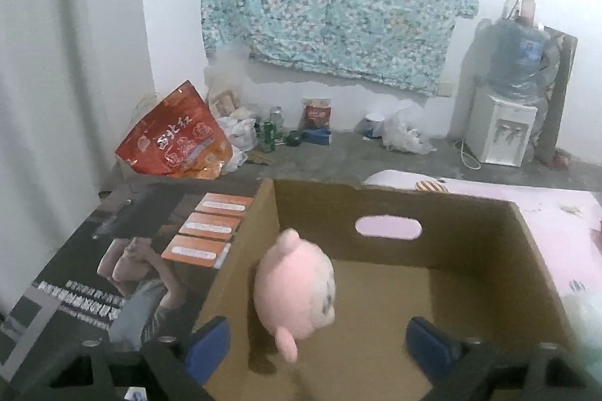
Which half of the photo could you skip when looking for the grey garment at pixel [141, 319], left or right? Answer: Right
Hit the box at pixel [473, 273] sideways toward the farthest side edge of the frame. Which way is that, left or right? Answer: Left
